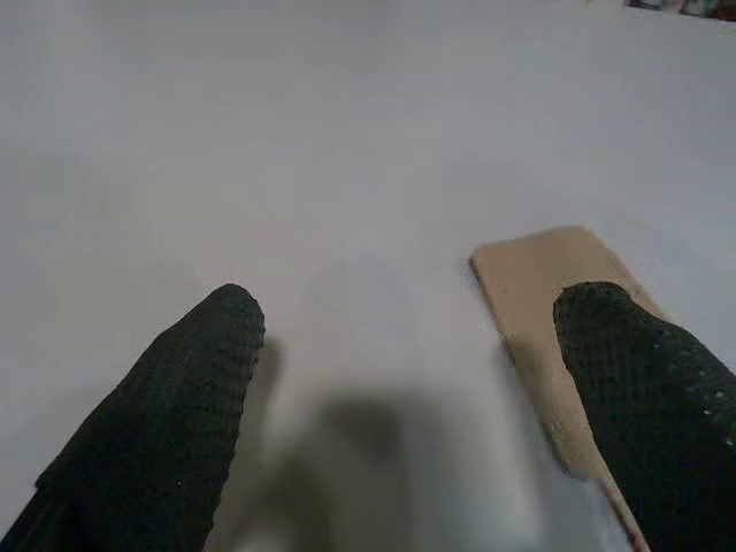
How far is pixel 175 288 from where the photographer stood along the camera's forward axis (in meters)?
0.136

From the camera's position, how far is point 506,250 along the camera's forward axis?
0.162 metres

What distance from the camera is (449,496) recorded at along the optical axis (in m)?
0.103

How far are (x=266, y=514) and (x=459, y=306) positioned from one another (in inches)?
3.10

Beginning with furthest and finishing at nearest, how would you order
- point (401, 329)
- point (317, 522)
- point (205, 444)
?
1. point (401, 329)
2. point (317, 522)
3. point (205, 444)

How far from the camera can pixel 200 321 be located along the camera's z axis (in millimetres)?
80

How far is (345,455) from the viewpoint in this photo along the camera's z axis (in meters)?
0.107

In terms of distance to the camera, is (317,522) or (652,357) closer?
(652,357)

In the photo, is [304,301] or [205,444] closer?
[205,444]

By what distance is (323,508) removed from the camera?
0.099m

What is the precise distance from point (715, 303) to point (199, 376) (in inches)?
6.56

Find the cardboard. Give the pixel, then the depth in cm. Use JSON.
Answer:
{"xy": [541, 270], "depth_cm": 15.6}

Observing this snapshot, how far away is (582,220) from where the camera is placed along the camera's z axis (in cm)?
18.1

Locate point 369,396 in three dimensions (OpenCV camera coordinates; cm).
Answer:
(-0.1, 3.1, 11.8)

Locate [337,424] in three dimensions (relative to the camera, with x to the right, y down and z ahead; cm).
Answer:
(-0.9, 3.6, 11.2)

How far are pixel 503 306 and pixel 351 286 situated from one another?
0.155ft

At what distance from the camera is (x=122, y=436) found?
2.28 inches
